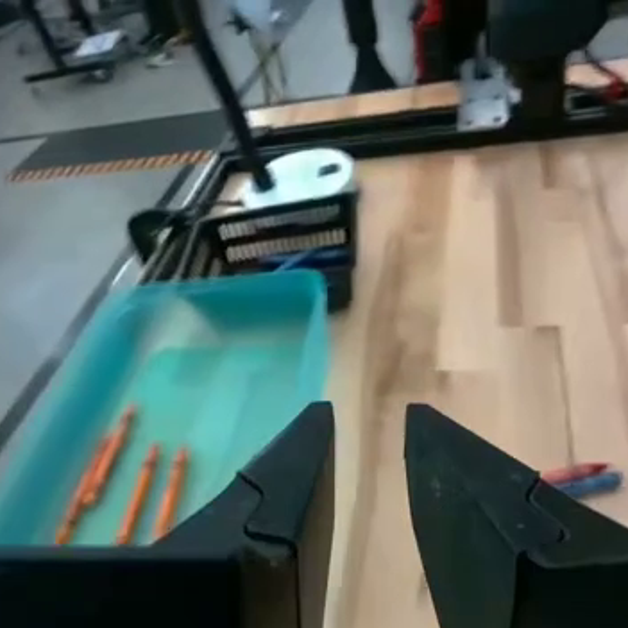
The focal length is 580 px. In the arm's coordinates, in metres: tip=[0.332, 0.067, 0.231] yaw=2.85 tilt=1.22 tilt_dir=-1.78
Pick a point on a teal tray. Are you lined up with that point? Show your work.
Teal tray: pixel (203, 351)
Going straight down, the gripper lands: below the picture
Offset right in the picture: about -0.164 m
Offset up in the picture: about 0.293 m
Picture right, in the arm's axes = (cos(yaw), sin(yaw)) = (cos(2.85), sin(2.85)) = (-0.958, 0.287)
Picture up, in the arm's axes = (-sin(yaw), cos(yaw)) = (-0.287, -0.958)
Move = offset right * picture right + offset up * picture up = -0.164 * (-0.958, 0.287) + 0.293 * (-0.287, -0.958) = (0.073, -0.328) m
Target = tip + move = (0.332, 0.067) + (0.073, -0.328) = (0.405, -0.261) m
Length of the move = sqrt(0.073^2 + (-0.328)^2) = 0.336 m
Lined up (within 0.02 m)? 0.336 >= 0.02, so no
